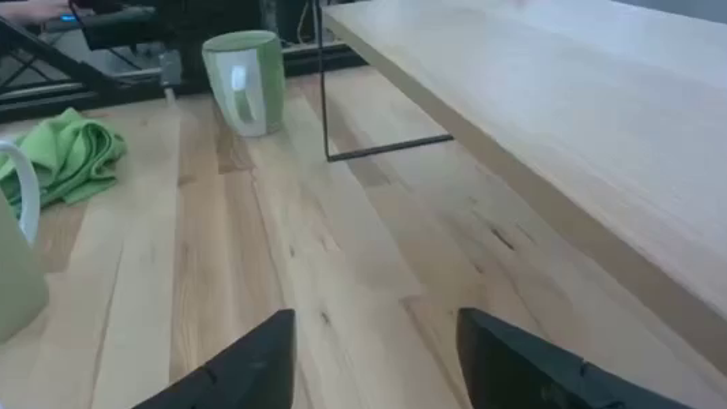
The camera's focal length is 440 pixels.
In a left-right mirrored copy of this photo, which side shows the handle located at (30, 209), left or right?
right
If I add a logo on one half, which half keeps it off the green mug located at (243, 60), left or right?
right
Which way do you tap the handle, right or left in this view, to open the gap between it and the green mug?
left
